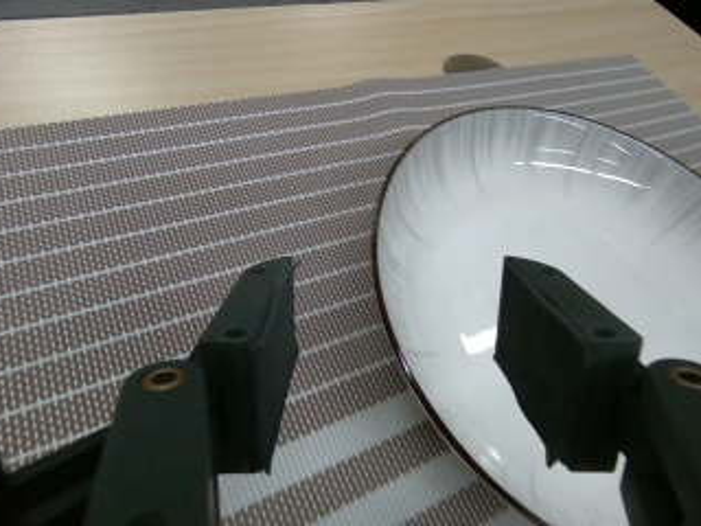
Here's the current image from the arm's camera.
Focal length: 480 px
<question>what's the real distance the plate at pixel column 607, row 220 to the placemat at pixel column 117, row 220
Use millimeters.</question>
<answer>211 mm.</answer>
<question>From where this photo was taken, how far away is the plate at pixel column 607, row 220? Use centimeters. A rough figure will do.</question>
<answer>22 cm.</answer>
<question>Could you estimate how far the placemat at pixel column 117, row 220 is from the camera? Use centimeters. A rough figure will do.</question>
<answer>18 cm.</answer>
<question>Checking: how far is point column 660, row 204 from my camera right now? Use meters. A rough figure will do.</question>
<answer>0.22 m.</answer>
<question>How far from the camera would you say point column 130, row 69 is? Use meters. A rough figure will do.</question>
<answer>0.22 m.</answer>
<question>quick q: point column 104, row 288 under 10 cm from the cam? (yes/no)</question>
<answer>No.</answer>
